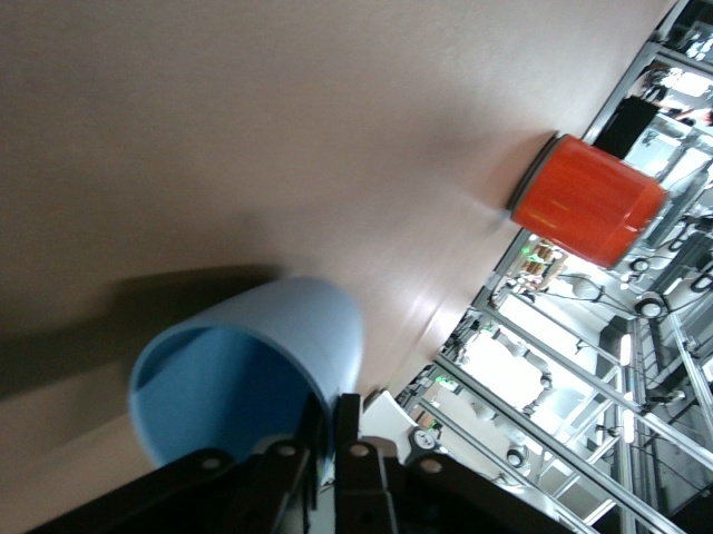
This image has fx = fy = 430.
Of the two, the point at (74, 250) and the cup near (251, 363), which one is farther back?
the cup near (251, 363)
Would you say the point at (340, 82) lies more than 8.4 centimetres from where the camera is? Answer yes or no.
yes
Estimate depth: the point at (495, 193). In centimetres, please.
61.7 centimetres
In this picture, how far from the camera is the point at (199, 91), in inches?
5.0 inches
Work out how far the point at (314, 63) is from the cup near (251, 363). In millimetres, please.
144 millimetres
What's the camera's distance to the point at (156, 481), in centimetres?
10.4 centimetres
